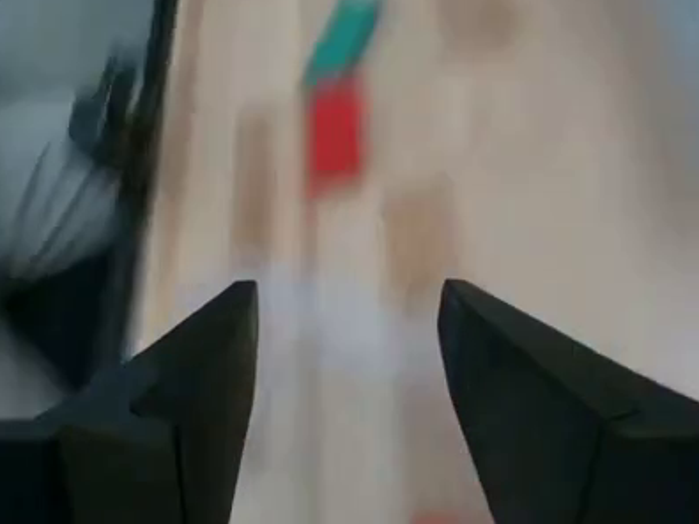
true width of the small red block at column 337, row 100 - 3cm.
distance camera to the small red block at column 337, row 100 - 33cm.
